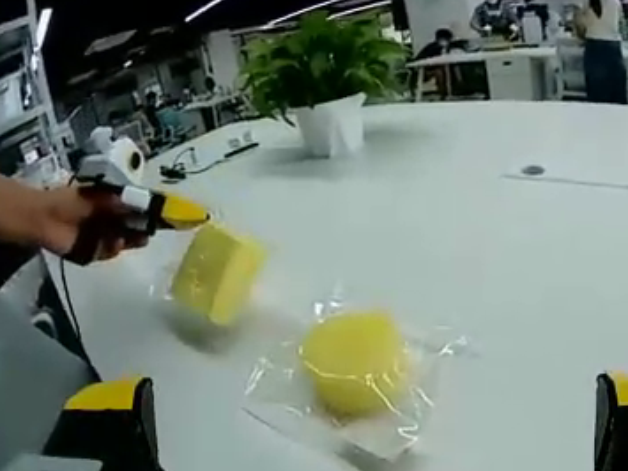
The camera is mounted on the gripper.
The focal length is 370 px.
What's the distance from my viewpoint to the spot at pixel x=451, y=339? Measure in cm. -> About 28.3 cm.
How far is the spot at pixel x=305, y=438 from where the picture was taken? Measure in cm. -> The depth is 24.1 cm.
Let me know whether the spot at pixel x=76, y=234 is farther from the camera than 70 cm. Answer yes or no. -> no
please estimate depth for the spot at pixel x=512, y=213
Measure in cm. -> Estimated at 42.2 cm.
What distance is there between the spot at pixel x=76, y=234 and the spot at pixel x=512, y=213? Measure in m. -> Best guess: 0.532 m.
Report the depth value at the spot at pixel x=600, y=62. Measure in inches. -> Looks like 70.0 in.
